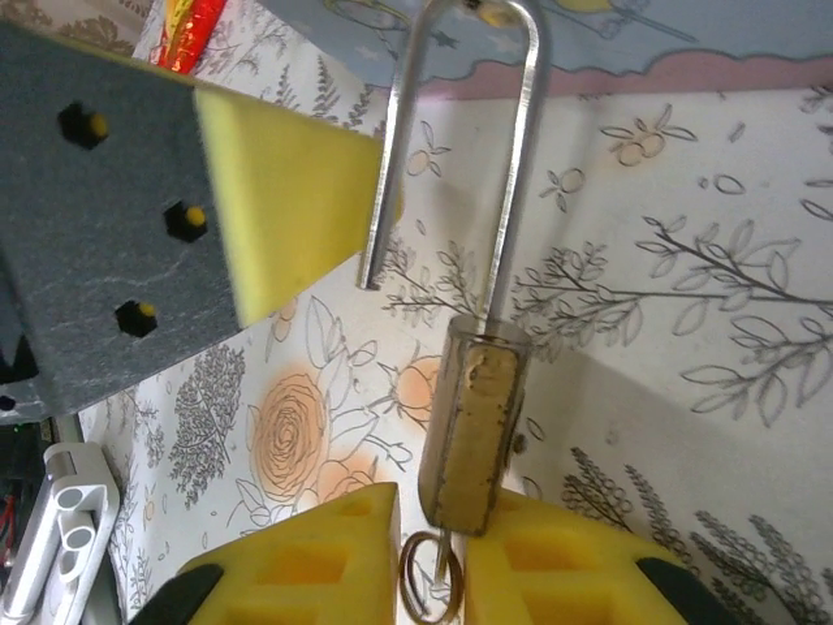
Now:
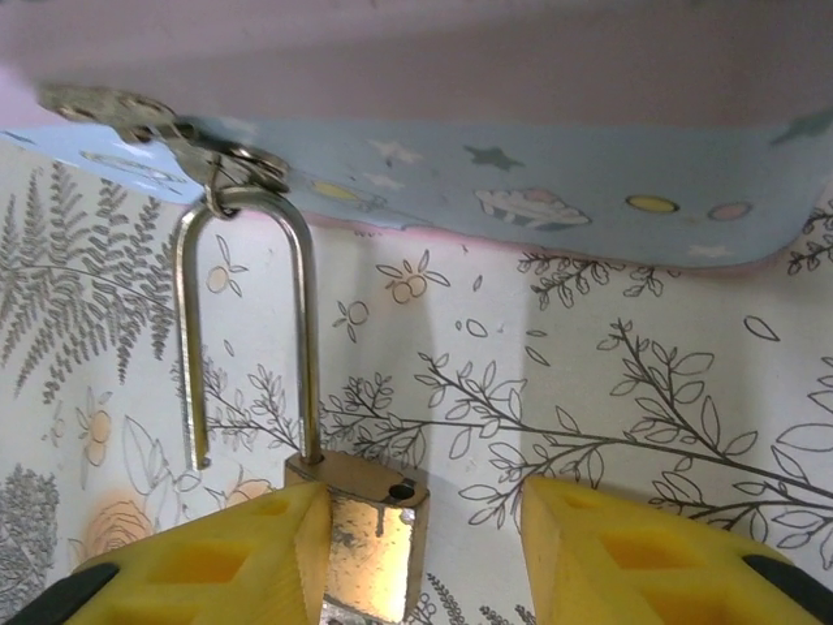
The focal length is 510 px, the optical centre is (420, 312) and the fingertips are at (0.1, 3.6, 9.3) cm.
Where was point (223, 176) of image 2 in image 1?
out of view
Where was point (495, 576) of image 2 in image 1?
[719, 475]
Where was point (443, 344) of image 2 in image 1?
[679, 206]
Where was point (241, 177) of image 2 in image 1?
out of view
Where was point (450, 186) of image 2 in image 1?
out of view
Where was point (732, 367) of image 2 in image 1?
out of view
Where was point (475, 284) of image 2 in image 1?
[734, 135]
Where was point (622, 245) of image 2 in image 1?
out of view
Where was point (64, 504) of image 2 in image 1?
[248, 374]
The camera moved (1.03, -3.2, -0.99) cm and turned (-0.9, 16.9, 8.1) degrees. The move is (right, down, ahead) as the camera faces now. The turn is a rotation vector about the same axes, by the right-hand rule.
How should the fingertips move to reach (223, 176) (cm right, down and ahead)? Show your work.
In image 1: out of view, so can't triangulate
Depth by eye ≈ 8.4 cm
Right of the camera = (x - centre x) · depth / focal length = (223 - 420) · 8.4 / 510 = -3.2 cm
Down from the camera = (y - centre y) · depth / focal length = (176 - 312) · 8.4 / 510 = -2.2 cm
From the fingertips = (right, down, depth) - fingertips = (-3.2, -2.2, 8.4) - (0.1, 3.6, 9.3) = (-3.3, -5.8, -0.9) cm
Would closing now pinch that exact spot? no
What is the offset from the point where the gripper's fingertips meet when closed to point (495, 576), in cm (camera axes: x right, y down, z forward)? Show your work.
In image 1: (719, 475)
Lens distortion: small
With the camera's turn undone = (719, 475) rotated by (0.9, -16.9, -8.1) degrees = (558, 419)
Shift in y = 419 - 576 = -157 px
Pixels from centre = 419 - 312 = 107 px
Depth = (focal length · move down - pixels from centre · move ahead) / shift = (510 · (-3.2) - 107 · (-0.99)) / (-157) = (-1632 - (-105.93)) / (-157) = -1526.07 / (-157) = 9.7 cm
Right of the camera = (x - centre x) · depth / focal length = (495 - 420) · 9.7 / 510 = 1.4 cm
Down from the camera = (y - centre y) · depth / focal length = (576 - 312) · 9.7 / 510 = 5.0 cm
From the fingertips = (right, down, depth) - fingertips = (1.4, 5.0, 9.7) - (0.1, 3.6, 9.3) = (1.3, 1.4, 0.4) cm
Would closing now pinch that exact spot? maybe
